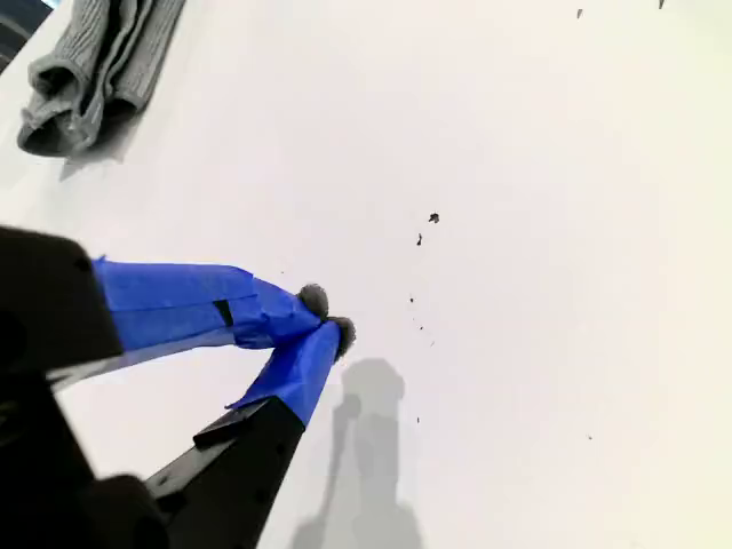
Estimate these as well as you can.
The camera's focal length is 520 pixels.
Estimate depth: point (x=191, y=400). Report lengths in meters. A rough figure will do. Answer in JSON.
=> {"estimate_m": 0.20}
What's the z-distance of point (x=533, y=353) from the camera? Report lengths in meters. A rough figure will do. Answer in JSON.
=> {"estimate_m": 0.14}
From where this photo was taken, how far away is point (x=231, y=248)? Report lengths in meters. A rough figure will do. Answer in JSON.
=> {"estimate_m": 0.23}
